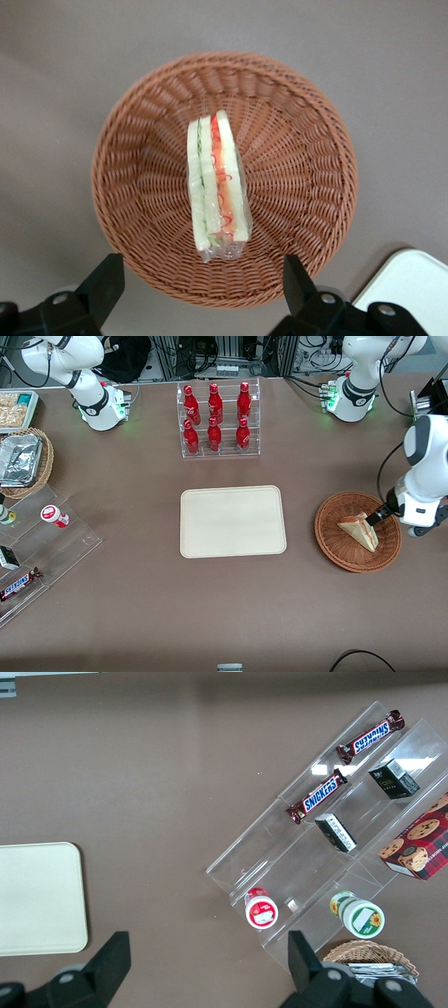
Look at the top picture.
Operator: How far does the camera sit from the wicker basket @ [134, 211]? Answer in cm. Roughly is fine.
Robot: It's 34 cm away.
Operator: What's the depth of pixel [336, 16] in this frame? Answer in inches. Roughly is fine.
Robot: It's roughly 12 in from the lens.
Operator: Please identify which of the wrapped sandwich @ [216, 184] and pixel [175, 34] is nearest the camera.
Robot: The wrapped sandwich @ [216, 184] is closer to the camera.
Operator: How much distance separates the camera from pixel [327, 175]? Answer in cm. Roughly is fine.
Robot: The camera is 31 cm from pixel [327, 175].
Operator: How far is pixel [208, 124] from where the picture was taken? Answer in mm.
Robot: I'd estimate 282 mm.
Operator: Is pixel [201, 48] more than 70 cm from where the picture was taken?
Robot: No.
